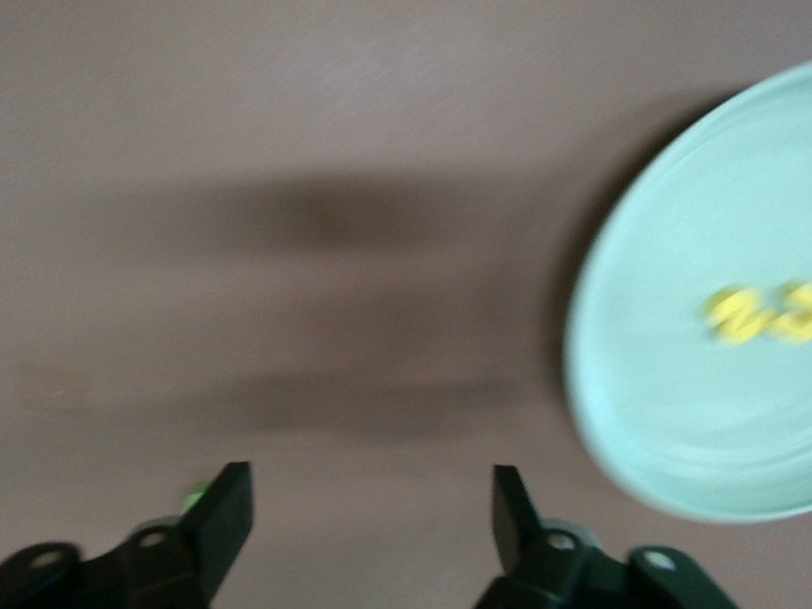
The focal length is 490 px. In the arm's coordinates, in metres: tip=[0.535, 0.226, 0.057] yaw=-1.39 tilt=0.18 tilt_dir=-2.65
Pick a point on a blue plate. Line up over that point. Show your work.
Blue plate: at (689, 329)
Spot straight below the gripper: (376, 395)
Offset right in the image ~ 0.142 m
Offset up in the image ~ 0.030 m
Image right, in the arm's axes = (cos(yaw), sin(yaw)) = (cos(-1.39), sin(-1.39)) = (0.180, -0.984)
Image up, in the arm's axes = (-sin(yaw), cos(yaw)) = (0.984, 0.180)
Move = offset right * image right + offset up * image up = 0.142 * (0.180, -0.984) + 0.030 * (0.984, 0.180) = (0.055, -0.134) m
New position = tip + move = (0.535, 0.226) + (0.055, -0.134) = (0.590, 0.092) m
Length of the move = sqrt(0.055**2 + (-0.134)**2) = 0.145 m
Lined up to begin with (within 0.02 m)? 0.145 >= 0.02, so no
